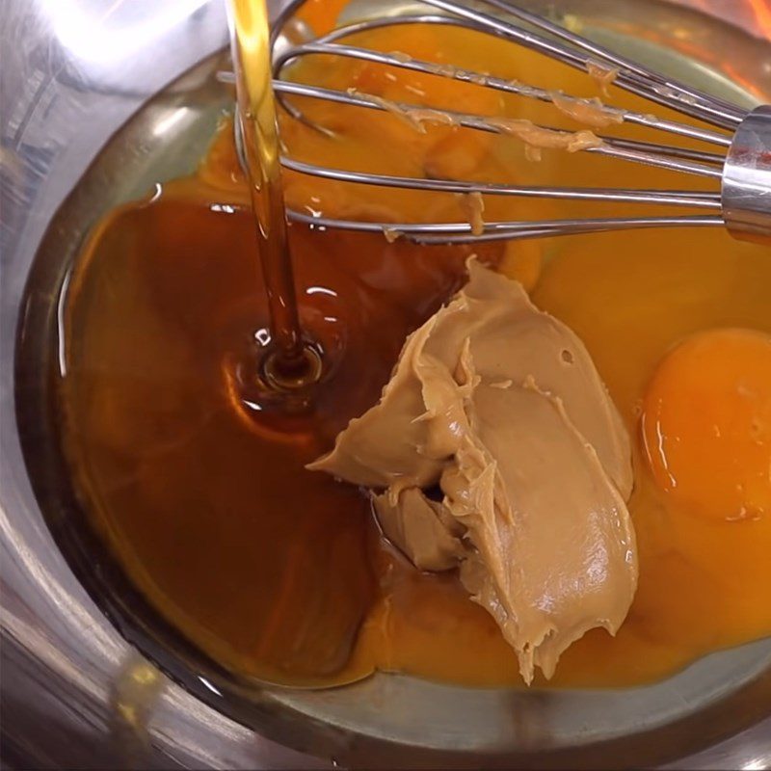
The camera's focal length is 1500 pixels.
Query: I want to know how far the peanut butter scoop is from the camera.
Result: 30.1 centimeters
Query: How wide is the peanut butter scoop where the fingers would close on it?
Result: 5.3 centimeters
